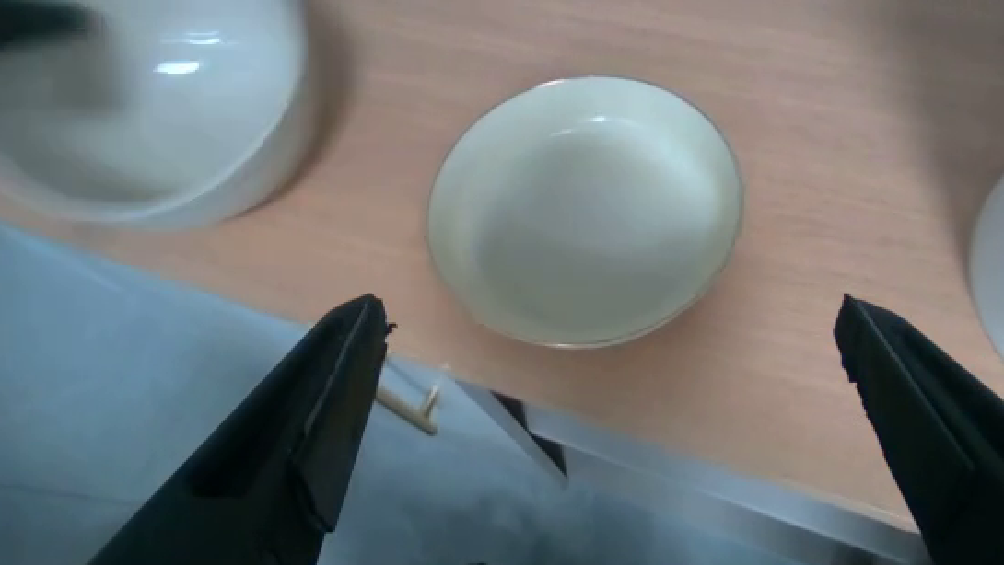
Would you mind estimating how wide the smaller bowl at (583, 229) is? Close to 6.0 inches.
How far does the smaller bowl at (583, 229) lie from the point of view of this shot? I'd say 12.1 inches.
